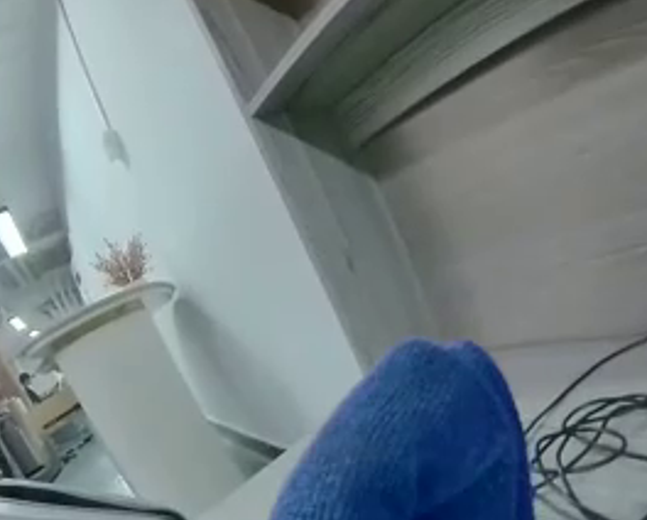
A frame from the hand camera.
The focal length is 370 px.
Given point (613, 239) and point (150, 391), the farther one from the lens is point (150, 391).
Between point (207, 481) and point (645, 219), the one closer to the camera is point (645, 219).
Comparing point (87, 337) with point (481, 388), the object at greater depth is point (87, 337).
From the lens, point (329, 263) is about 37.2 cm away.
